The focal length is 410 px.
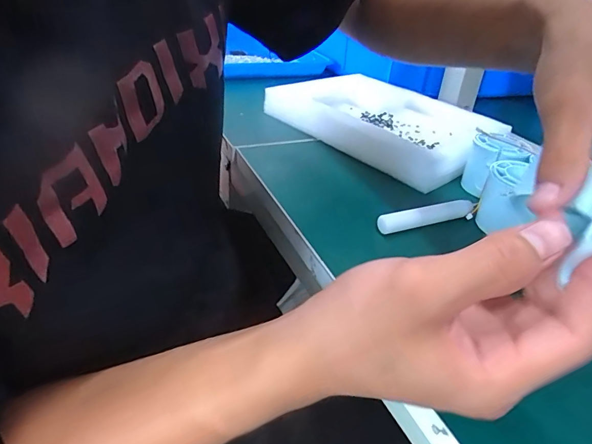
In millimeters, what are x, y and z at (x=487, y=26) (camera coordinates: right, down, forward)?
(127, -129, 258)

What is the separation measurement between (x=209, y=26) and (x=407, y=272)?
212 mm

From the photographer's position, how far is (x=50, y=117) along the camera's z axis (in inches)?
6.96

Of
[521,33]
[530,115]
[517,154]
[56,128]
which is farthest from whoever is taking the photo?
[530,115]

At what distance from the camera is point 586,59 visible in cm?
18.5

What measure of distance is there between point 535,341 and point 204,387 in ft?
0.464

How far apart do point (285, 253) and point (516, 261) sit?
0.798 ft

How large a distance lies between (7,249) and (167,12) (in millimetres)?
155

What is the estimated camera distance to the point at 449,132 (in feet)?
1.596

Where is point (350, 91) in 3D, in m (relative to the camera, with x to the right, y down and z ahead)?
(0.077, -0.182, 0.559)

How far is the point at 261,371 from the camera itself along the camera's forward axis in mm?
184

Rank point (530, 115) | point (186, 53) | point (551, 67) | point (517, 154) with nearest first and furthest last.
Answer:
point (551, 67), point (186, 53), point (517, 154), point (530, 115)

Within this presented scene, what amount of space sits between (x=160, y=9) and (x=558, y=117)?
8.59 inches

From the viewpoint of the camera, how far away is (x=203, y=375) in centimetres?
19.6

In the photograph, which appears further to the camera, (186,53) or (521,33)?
(186,53)

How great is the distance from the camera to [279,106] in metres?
0.520

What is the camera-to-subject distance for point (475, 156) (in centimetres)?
38.9

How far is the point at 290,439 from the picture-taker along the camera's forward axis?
386 mm

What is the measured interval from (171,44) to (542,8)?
0.215m

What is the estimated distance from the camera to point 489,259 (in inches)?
5.67

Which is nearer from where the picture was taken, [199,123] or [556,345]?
[556,345]

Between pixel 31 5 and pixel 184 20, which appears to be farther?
pixel 184 20

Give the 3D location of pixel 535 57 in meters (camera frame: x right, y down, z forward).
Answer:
(0.133, -0.091, 0.215)
